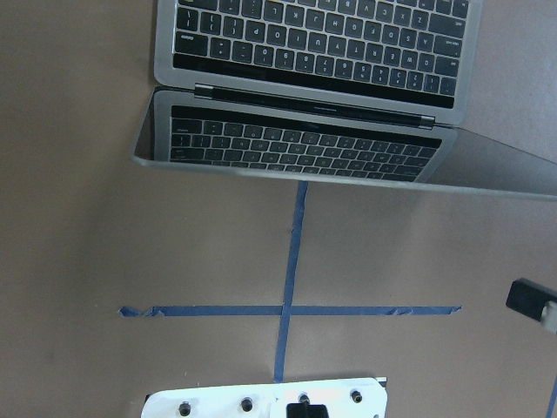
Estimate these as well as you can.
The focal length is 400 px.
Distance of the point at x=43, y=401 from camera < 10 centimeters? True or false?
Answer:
false
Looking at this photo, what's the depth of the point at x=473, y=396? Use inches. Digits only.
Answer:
20
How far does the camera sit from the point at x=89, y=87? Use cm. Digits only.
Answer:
33
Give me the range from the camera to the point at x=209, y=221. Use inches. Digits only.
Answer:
15
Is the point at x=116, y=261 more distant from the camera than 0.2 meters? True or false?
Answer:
true
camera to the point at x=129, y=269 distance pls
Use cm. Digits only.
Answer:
37
